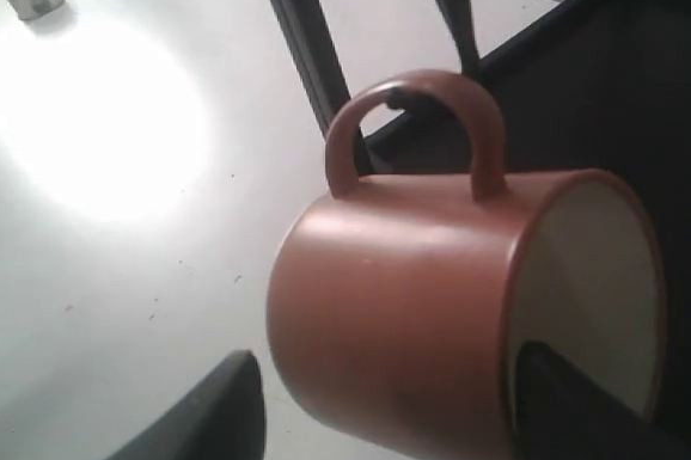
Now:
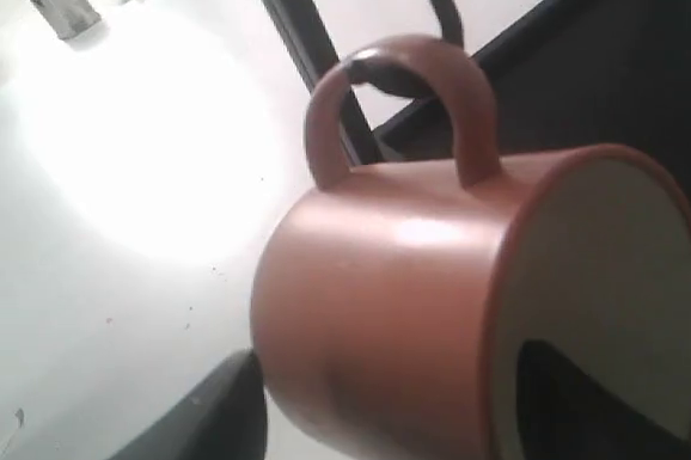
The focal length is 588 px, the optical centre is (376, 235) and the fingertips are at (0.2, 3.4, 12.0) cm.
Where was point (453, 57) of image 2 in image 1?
[474, 91]
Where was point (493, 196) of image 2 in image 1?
[502, 210]
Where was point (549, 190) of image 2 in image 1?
[551, 207]
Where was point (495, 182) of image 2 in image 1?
[502, 197]
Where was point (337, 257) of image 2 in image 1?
[360, 258]
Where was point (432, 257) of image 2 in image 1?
[453, 262]
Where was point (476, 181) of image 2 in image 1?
[485, 196]
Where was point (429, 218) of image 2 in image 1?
[448, 227]
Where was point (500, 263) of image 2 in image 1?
[513, 269]
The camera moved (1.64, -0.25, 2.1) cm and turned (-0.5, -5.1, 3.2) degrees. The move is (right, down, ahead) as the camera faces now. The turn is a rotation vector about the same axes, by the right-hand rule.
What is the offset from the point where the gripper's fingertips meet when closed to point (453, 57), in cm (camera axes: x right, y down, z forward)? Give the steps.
Match in image 1: (474, 91)
Lens distortion: small
Corrected for the turn = (474, 91) rotated by (0.5, 5.1, -3.2) degrees = (520, 76)
Disparity in x = 520 - 453 = 67 px
Pixels from centre = 520 - 376 = 144 px
Depth = (focal length × move right - pixels from centre × move ahead) / disparity = (588 × 1.64 - 144 × 2.1) / 67 = (964.32 - 302.4) / 67 = 661.92 / 67 = 9.9 cm
Right of the camera = (x - centre x) × depth / focal length = (453 - 376) × 9.9 / 588 = 1.3 cm
Down from the camera = (y - centre y) × depth / focal length = (57 - 235) × 9.9 / 588 = -3.0 cm
From the fingertips = (right, down, depth) - fingertips = (1.3, -3.0, 9.9) - (0.2, 3.4, 12.0) = (1.1, -6.4, -2.1) cm
Between the fingers? no
